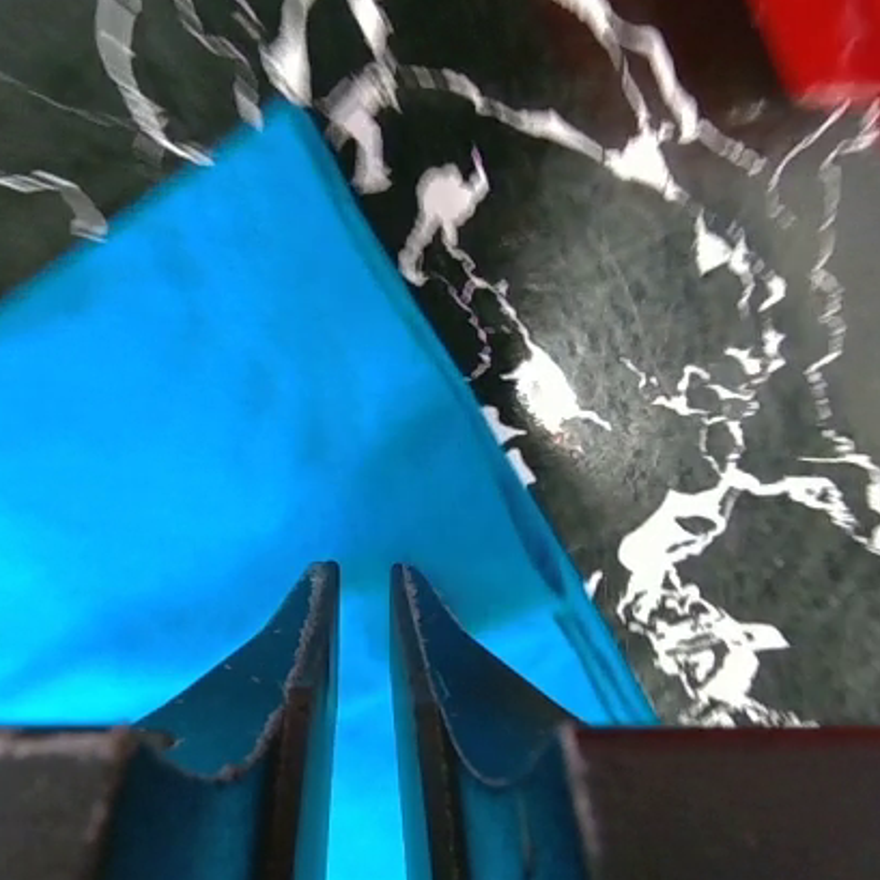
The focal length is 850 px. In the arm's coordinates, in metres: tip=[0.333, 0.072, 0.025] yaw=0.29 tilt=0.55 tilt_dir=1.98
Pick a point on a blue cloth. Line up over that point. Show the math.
Blue cloth: at (31, 532)
Going straight down, the gripper lands at: (370, 543)
Offset right in the picture ≈ -0.068 m
Offset up in the picture ≈ 0.002 m
Picture right, in the arm's axes = (cos(yaw), sin(yaw)) = (cos(0.29), sin(0.29)) = (0.958, 0.286)
Picture up, in the arm's axes = (-sin(yaw), cos(yaw)) = (-0.286, 0.958)
Move = offset right × picture right + offset up × picture up = -0.068 × (0.958, 0.286) + 0.002 × (-0.286, 0.958) = (-0.066, -0.018) m
New position = tip + move = (0.333, 0.072) + (-0.066, -0.018) = (0.267, 0.054) m
Distance to move = √((-0.066)² + (-0.018)²) = 0.068 m
Lined up already (within 0.02 m)? 0.068 ≥ 0.02, so no
